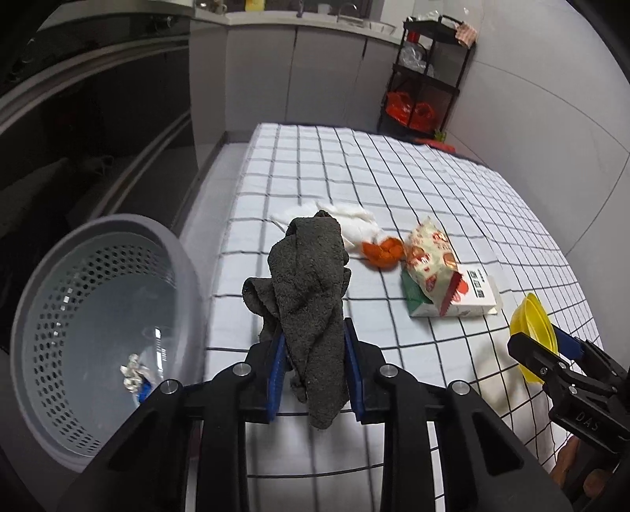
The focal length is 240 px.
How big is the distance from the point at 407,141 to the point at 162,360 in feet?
2.252

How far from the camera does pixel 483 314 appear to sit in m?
0.216

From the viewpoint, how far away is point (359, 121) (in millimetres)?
1217

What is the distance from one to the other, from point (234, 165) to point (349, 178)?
0.978m

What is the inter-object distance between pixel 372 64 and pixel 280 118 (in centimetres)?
60.6

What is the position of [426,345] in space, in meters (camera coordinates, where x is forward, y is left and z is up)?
(0.189, -0.098, -0.072)

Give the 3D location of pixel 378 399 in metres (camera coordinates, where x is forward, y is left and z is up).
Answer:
(0.068, -0.020, -0.044)

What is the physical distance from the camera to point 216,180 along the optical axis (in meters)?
1.015

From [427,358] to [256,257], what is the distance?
0.591 feet

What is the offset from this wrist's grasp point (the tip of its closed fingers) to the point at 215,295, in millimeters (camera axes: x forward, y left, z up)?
(61, 85, 8)

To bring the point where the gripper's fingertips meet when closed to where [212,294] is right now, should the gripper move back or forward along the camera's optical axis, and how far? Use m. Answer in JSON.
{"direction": "forward", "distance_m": 0.064}

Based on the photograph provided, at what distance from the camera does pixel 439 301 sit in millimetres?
176

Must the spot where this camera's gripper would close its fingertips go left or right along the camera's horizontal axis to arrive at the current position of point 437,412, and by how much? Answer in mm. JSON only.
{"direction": "right", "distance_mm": 40}

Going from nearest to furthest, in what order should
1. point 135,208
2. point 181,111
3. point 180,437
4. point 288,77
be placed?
point 180,437, point 135,208, point 181,111, point 288,77

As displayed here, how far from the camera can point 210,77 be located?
2.447ft

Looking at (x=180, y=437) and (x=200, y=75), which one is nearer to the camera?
(x=180, y=437)

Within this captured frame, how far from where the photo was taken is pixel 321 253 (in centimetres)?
9.9

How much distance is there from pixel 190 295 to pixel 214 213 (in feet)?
2.662

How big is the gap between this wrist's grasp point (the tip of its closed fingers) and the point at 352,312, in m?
0.078

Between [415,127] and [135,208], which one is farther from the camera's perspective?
[415,127]

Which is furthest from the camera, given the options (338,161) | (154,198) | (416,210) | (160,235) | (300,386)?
(154,198)

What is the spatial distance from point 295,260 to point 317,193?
0.221m

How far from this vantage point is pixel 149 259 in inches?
9.23

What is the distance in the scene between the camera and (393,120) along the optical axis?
3.388 ft

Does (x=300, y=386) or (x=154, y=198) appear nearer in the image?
(x=300, y=386)

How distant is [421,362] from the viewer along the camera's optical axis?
7.05 inches

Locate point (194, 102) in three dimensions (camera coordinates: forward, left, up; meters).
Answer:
(0.680, 0.460, 0.611)
